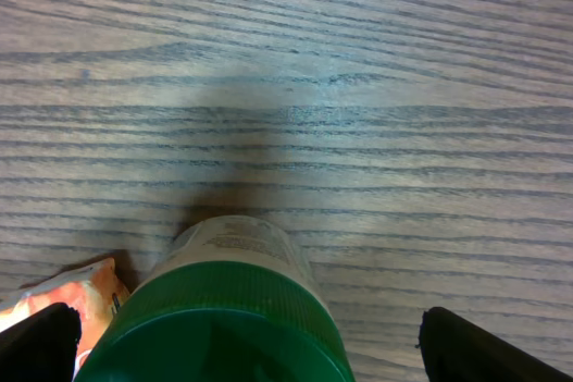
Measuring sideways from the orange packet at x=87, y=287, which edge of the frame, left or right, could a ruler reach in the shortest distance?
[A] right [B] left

[B]

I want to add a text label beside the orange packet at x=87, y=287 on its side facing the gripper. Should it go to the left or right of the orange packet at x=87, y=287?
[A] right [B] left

[A]

